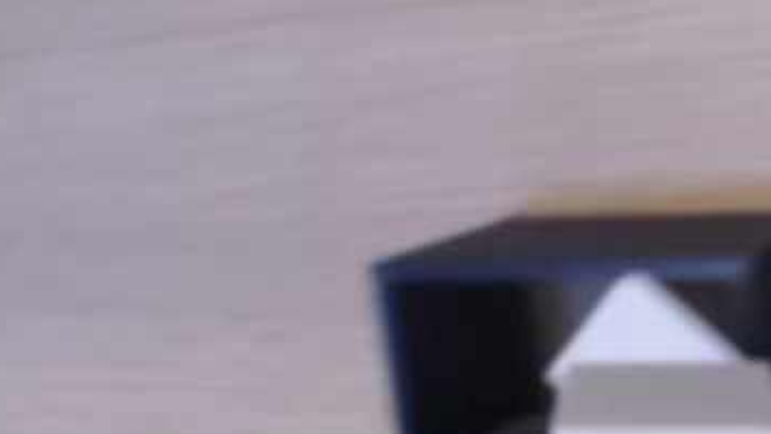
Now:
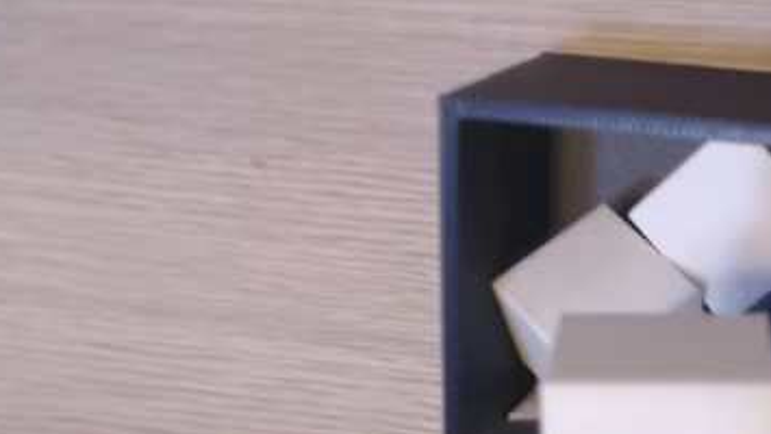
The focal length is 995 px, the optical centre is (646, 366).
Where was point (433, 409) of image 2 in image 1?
out of view
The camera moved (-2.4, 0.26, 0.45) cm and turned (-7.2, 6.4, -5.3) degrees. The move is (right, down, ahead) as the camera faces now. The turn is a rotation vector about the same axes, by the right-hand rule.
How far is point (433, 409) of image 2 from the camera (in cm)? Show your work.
Match in image 1: out of view, so can't triangulate
Depth ≈ 18.6 cm
